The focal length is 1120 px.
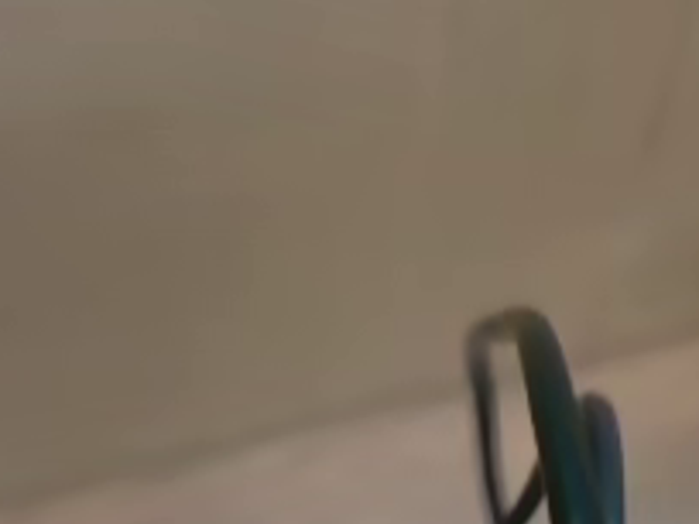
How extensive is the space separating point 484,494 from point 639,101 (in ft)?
0.824

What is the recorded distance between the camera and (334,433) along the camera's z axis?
0.692m

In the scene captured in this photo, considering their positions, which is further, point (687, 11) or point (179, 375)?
point (179, 375)

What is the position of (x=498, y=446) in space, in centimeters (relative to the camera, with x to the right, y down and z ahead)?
(9.1, 11.4, 68.1)

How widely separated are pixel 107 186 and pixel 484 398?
0.285m

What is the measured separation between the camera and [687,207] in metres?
0.646

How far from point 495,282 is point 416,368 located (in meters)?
0.079

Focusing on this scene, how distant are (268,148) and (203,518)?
0.767ft

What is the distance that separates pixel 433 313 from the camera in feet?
2.134

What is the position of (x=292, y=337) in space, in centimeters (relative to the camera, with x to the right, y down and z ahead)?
(-2.8, 4.2, 63.2)

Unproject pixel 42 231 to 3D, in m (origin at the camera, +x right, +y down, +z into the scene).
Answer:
(-0.129, -0.012, 0.532)

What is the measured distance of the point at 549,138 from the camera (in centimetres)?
57.3

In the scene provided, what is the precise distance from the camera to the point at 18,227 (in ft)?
1.736

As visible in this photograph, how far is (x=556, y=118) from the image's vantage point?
56.3 centimetres

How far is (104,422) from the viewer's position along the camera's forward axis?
641 mm

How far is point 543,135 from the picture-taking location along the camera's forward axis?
0.570m

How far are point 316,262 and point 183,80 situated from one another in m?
0.135

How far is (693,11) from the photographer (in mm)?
534

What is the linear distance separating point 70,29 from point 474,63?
172 millimetres
